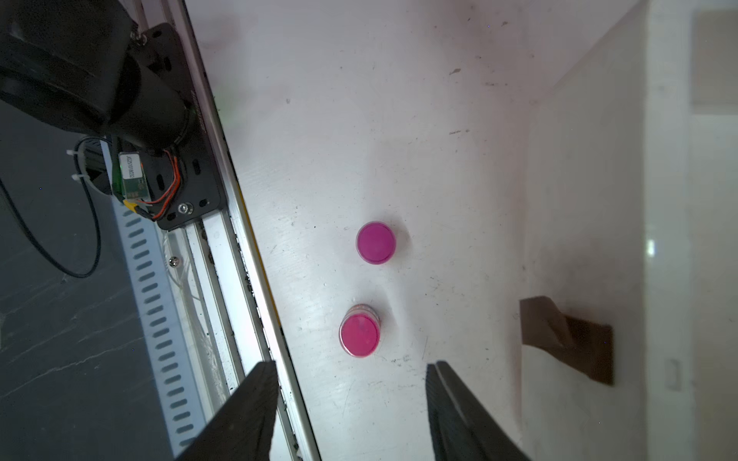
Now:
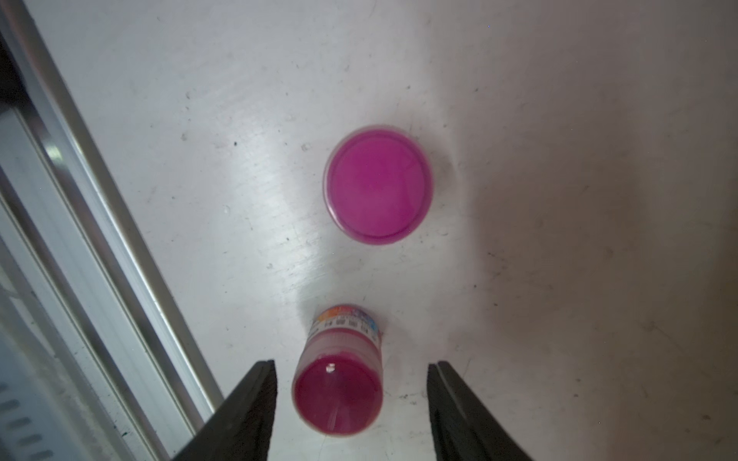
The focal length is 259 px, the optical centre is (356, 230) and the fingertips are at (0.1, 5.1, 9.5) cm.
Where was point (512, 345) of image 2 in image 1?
[449, 328]
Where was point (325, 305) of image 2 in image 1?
[352, 304]
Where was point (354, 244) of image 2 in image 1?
[366, 273]
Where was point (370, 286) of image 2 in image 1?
[374, 294]
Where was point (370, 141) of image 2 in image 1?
[373, 226]
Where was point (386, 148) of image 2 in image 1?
[379, 229]
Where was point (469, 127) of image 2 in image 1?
[416, 221]
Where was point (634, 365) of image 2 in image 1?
[513, 339]
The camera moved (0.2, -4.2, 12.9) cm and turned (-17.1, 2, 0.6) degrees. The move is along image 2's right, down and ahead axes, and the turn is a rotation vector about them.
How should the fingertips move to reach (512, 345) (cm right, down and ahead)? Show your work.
Match in image 1: (449, 328)
Lens distortion: small
Corrected for the turn = (449, 328) rotated by (17.1, -2, -0.6) degrees = (434, 245)
Shift in y = 245 - 345 = -100 px
Pixels from centre = 245 - 230 = 15 px
Depth = (focal length · move down - pixels from centre · move ahead) / shift = (259 · (-4.2) - 15 · 12.9) / (-100) = (-1087.8 - 193.5) / (-100) = -1281.3 / (-100) = 12.8 cm
Right of the camera ≈ 7.8 cm
Down from the camera ≈ 5.4 cm
Offset = (right, down, depth) - fingertips = (7.8, 5.4, 12.8) - (0.1, 5.1, 9.5) = (7.7, 0.3, 3.3) cm
Between the fingers? no
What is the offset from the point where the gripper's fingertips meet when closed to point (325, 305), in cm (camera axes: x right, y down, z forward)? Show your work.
Match in image 1: (352, 304)
Lens distortion: small
Corrected for the turn = (352, 304) rotated by (17.1, -2, -0.6) degrees = (344, 225)
Shift in y = 225 - 305 = -80 px
Pixels from centre = 225 - 230 = -5 px
Depth = (focal length · move down - pixels from centre · move ahead) / shift = (259 · (-4.2) - (-5) · 12.9) / (-80) = (-1087.8 - (-64.5)) / (-80) = -1023.3 / (-80) = 12.8 cm
Right of the camera ≈ -1.5 cm
Down from the camera ≈ 3.5 cm
Offset = (right, down, depth) - fingertips = (-1.5, 3.5, 12.8) - (0.1, 5.1, 9.5) = (-1.6, -1.6, 3.3) cm
Between the fingers? no
